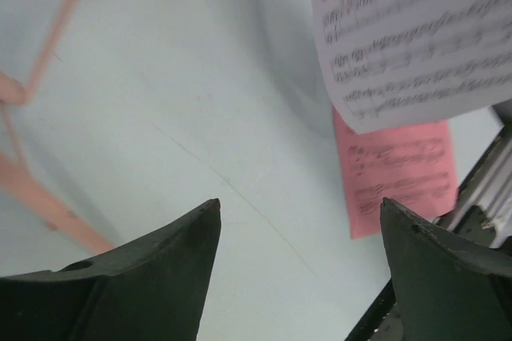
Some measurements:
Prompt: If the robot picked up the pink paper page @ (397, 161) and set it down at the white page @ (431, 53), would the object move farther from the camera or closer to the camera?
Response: closer

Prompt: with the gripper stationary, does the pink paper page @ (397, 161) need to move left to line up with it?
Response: Yes

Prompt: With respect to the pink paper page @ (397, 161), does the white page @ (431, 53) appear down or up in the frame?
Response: up

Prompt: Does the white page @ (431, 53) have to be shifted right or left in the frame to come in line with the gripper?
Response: left

